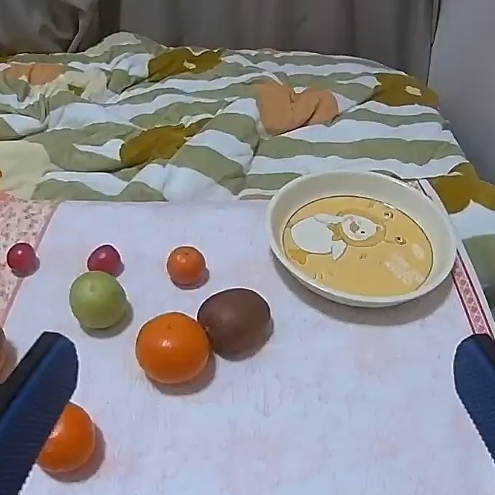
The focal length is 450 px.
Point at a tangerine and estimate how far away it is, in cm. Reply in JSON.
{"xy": [170, 342], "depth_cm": 32.5}
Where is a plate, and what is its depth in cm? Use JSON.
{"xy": [364, 240], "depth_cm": 47.7}
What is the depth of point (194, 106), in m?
1.059
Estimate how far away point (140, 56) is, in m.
1.283
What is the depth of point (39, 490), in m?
0.258
